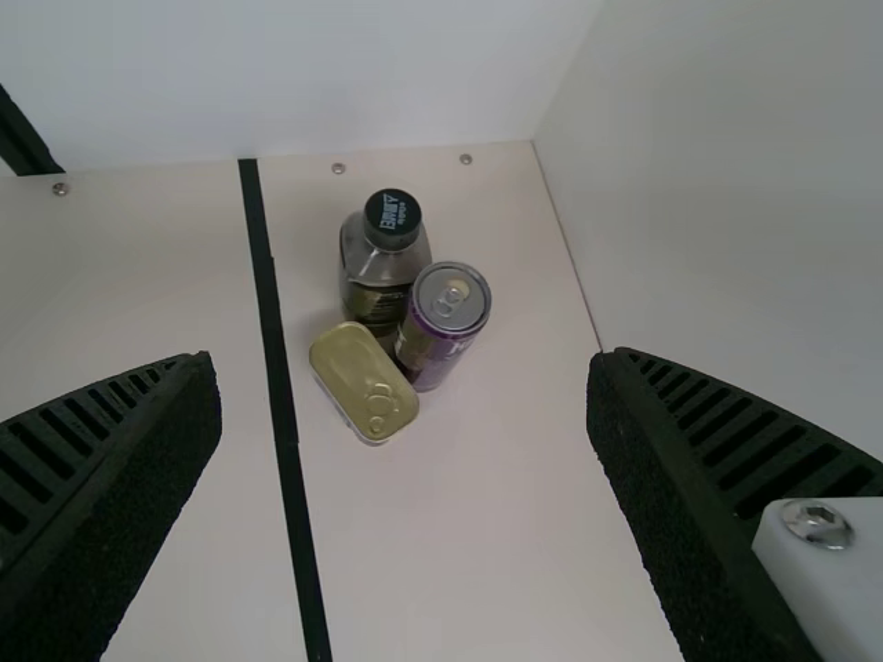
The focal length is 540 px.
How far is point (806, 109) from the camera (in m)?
0.310
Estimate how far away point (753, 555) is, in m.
0.063
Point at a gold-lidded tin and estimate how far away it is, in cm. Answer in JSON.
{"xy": [375, 399], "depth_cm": 43.7}
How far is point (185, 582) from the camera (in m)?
0.404
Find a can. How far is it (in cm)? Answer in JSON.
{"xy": [449, 306], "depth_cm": 36.3}
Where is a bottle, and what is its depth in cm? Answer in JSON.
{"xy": [384, 244], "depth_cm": 36.8}
